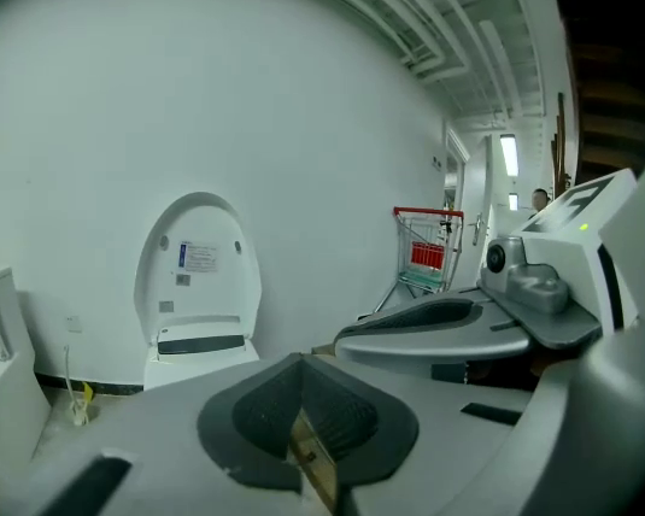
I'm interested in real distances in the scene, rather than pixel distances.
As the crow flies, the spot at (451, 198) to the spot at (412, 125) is 1.27 meters.
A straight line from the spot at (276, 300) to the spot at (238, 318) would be 0.24 meters long.
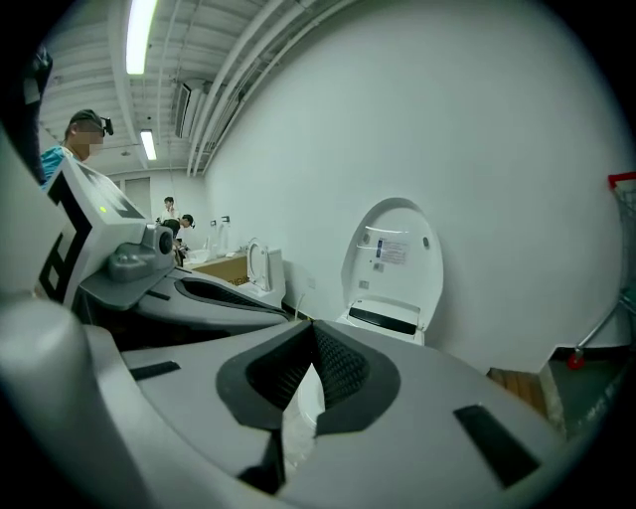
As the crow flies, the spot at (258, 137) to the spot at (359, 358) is 1.94 meters.
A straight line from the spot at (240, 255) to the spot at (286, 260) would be 0.45 meters long.
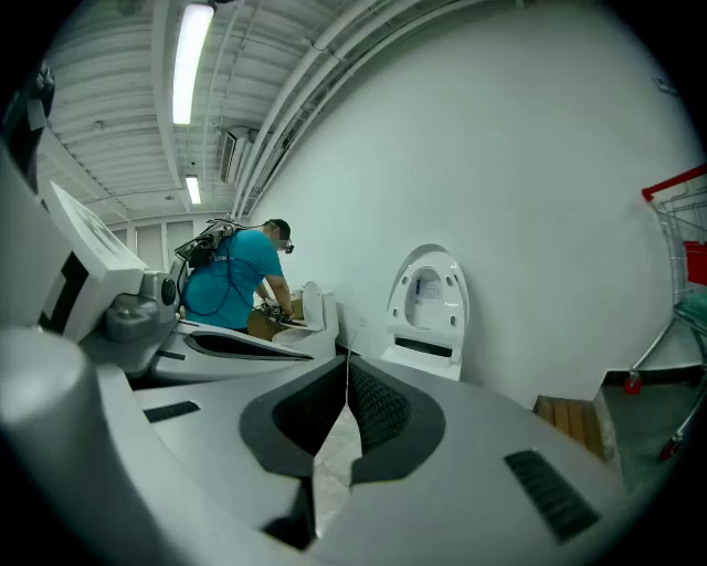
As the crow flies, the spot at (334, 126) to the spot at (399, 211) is 1.26 meters.
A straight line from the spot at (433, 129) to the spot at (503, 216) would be 0.64 meters long.
